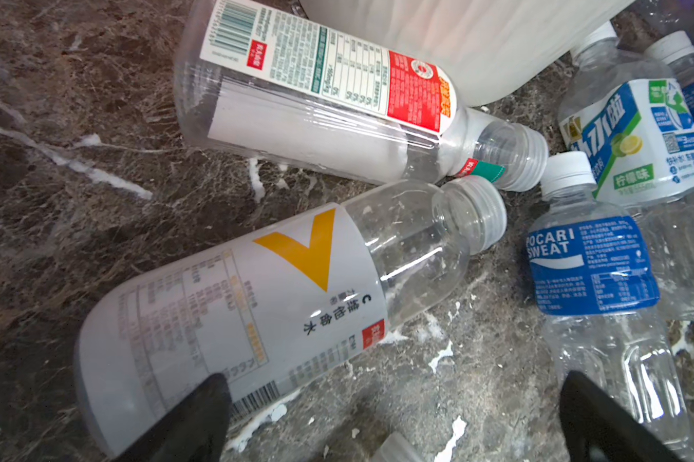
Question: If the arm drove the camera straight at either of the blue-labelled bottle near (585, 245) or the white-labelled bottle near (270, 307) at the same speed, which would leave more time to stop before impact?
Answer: the blue-labelled bottle

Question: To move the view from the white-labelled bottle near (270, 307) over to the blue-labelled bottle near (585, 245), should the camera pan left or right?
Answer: right

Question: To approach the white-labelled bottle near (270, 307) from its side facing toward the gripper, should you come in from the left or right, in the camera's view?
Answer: right

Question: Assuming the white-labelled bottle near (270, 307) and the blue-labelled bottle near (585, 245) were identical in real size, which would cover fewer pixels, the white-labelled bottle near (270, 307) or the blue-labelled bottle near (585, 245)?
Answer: the blue-labelled bottle

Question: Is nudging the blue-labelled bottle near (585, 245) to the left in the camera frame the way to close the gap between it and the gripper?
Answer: yes

